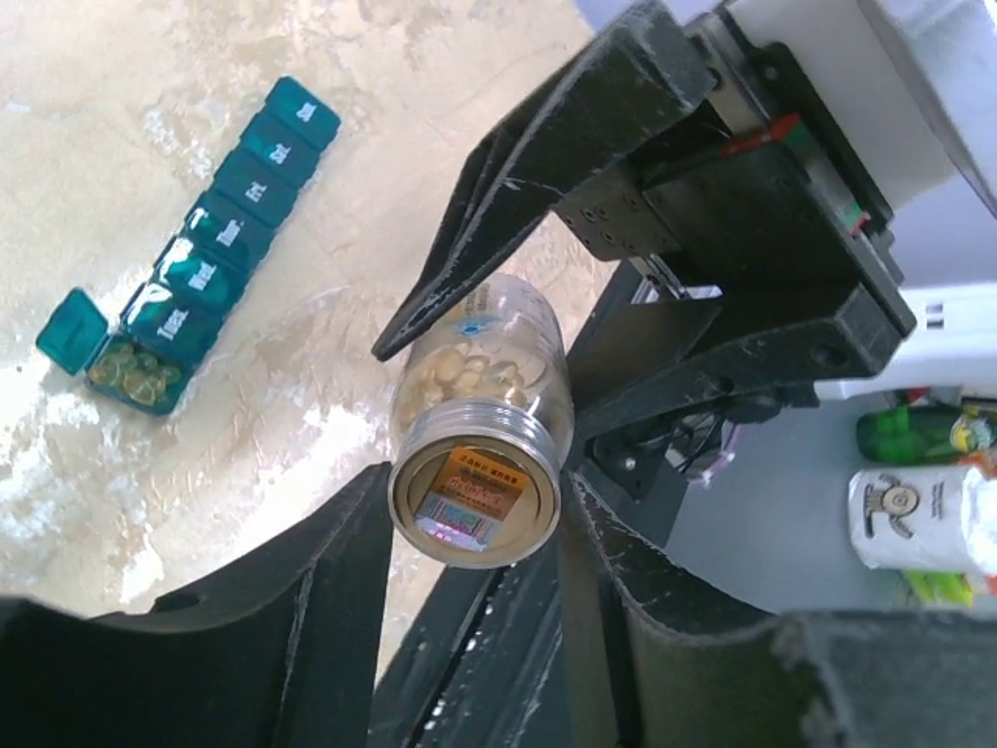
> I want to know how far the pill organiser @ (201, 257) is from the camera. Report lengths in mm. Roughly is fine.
roughly 299 millimetres
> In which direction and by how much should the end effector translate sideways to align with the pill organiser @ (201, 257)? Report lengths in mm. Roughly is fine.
143 millimetres to the left
